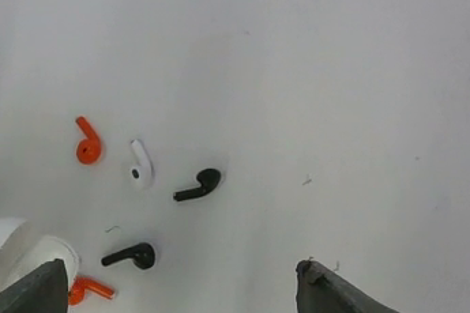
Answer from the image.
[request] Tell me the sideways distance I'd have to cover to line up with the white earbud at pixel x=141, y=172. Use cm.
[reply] Roughly 2.7 centimetres left.
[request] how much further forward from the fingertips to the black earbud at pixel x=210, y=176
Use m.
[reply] About 0.141 metres, forward only.
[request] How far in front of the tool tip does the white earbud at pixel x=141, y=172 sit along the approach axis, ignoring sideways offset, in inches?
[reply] 5.8 inches from the fingertips.
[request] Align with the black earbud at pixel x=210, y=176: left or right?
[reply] Right.
